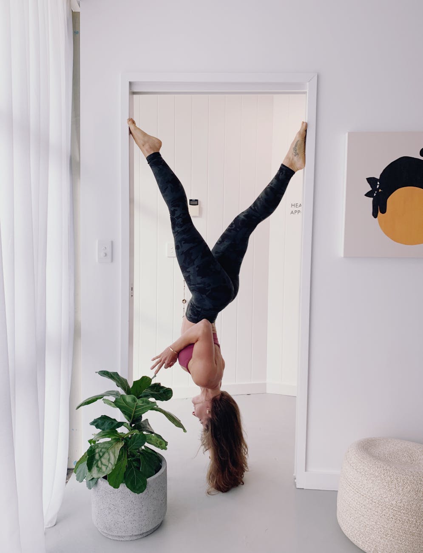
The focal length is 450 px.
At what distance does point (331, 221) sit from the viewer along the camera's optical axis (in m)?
2.21

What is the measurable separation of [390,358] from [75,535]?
1636 mm

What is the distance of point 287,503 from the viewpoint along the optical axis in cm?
215

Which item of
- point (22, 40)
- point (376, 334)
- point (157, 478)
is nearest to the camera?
point (22, 40)

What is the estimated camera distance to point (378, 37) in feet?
6.96

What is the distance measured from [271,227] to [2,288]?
185 cm

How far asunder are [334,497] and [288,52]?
7.10ft

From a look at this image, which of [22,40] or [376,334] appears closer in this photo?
[22,40]

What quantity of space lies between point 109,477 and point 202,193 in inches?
60.5

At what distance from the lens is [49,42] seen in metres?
1.86

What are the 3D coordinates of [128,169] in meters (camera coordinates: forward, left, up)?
(2.20, 0.40, 0.52)

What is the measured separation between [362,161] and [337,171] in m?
0.12

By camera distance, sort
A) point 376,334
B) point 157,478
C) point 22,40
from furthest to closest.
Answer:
point 376,334, point 157,478, point 22,40

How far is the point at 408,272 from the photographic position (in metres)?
2.20

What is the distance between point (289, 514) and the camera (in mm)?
2061

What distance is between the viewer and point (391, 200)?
7.05 feet

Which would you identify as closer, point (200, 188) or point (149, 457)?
point (149, 457)

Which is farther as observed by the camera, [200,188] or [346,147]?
[200,188]

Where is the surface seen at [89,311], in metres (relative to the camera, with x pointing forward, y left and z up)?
(2.27, 0.61, -0.18)

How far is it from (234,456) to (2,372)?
1323 mm

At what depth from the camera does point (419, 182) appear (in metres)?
2.14

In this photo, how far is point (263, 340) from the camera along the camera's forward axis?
280 cm

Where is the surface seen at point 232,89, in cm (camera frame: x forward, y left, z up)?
(220, -10, 91)
